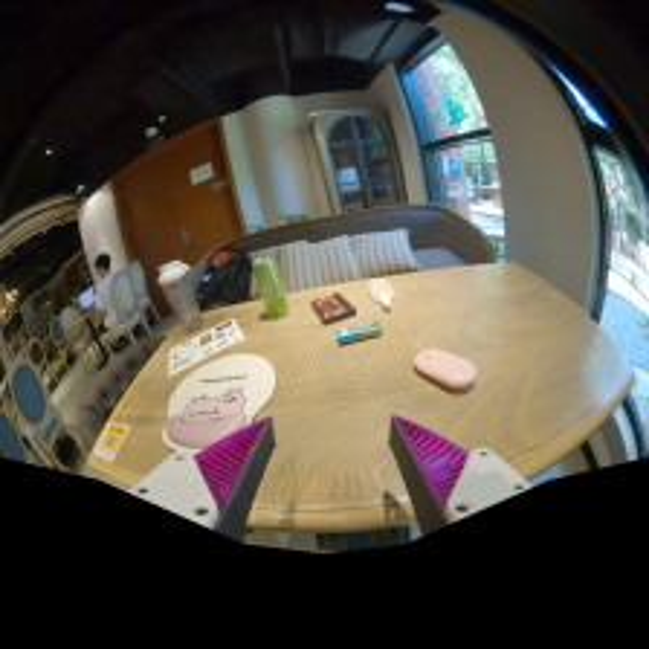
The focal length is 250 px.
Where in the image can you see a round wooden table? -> (x=349, y=421)
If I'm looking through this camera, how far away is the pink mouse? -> 0.340 metres.
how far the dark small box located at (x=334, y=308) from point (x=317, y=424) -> 0.315 metres.
